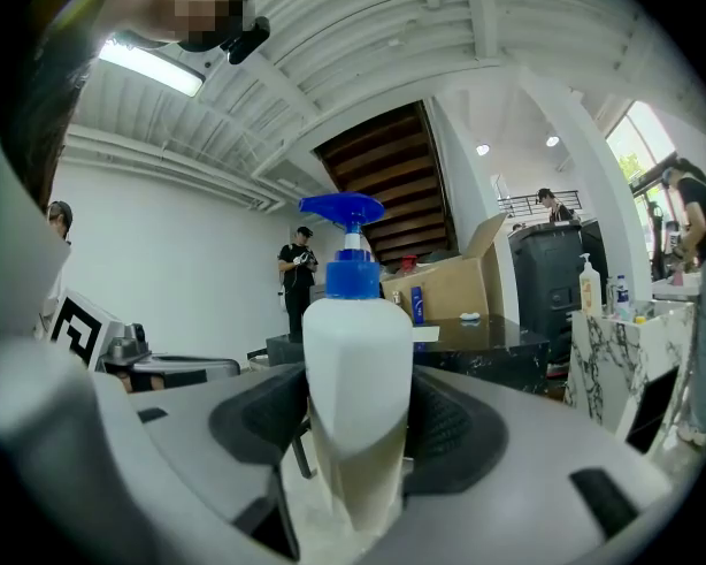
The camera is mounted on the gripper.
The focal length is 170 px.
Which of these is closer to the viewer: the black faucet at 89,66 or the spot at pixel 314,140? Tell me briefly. No black faucet in view, so I can't say.
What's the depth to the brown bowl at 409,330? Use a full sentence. I can't tell, because I don't see any brown bowl.
